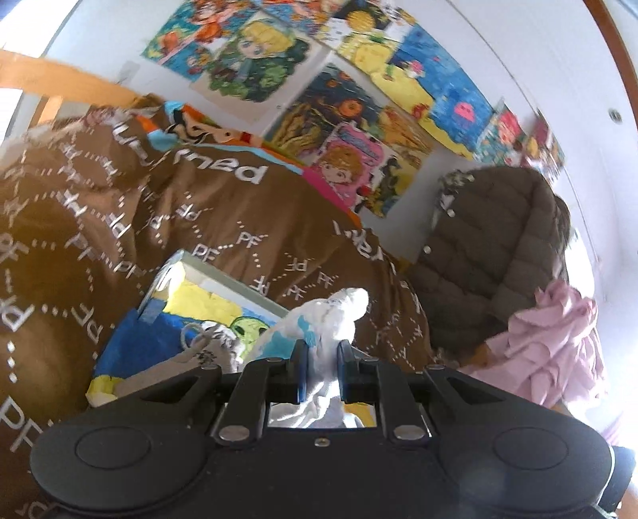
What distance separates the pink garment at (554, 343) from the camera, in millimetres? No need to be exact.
approx. 507 millimetres
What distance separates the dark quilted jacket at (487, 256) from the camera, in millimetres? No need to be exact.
approx. 764 millimetres
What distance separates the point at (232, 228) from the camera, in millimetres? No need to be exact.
approx. 433 millimetres
